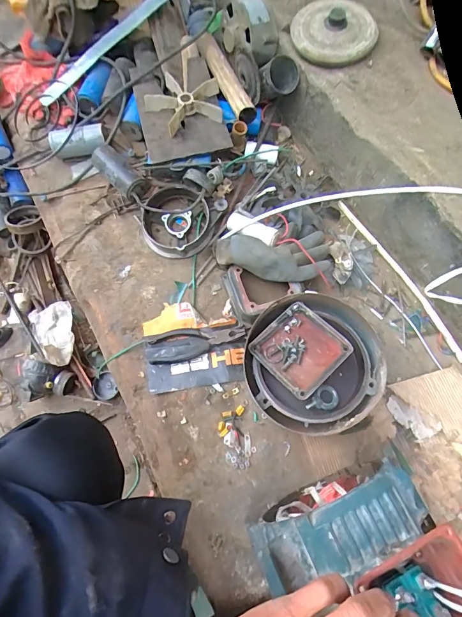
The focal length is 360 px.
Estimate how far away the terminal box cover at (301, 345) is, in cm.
51.8
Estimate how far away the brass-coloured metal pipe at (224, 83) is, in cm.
68.5
